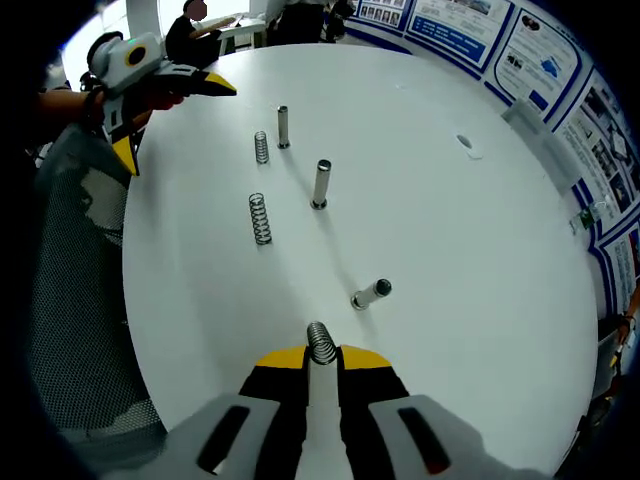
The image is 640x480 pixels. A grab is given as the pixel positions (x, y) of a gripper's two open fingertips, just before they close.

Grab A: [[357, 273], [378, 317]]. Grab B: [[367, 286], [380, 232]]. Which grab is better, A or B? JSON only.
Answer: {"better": "A", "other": "finger_hits_object"}

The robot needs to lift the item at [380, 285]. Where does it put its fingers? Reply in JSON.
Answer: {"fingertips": [[368, 312], [369, 278]]}

